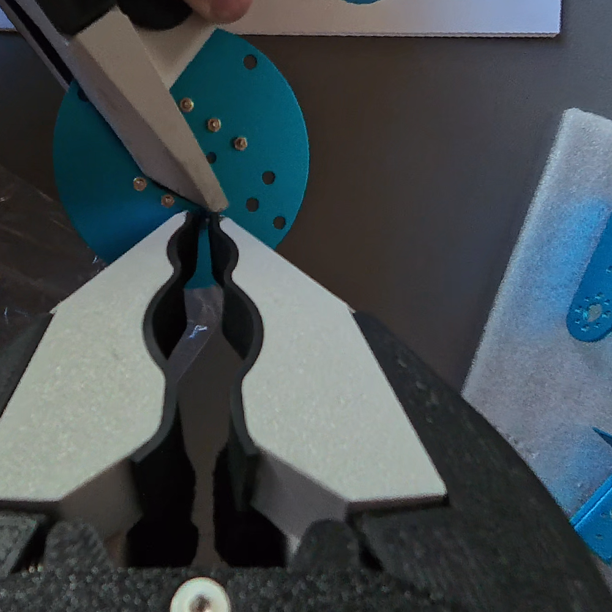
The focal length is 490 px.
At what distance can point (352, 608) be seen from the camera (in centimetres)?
5.4

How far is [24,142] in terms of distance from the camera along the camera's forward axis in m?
0.179

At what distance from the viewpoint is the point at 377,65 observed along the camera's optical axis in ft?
0.694

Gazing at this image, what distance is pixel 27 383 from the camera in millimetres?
74

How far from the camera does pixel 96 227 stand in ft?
0.451

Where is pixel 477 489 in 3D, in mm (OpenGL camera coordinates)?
(21, -24, -73)

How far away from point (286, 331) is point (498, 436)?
0.036 metres

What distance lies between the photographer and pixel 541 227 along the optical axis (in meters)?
0.235

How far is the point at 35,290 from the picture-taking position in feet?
0.615

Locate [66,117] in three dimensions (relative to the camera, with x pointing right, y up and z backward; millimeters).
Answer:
(-68, 54, -126)

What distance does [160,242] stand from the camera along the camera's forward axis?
0.113 metres

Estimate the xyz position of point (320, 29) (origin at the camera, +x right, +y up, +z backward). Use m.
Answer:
(0.004, 0.117, -0.203)

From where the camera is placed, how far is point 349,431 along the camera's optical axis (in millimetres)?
77
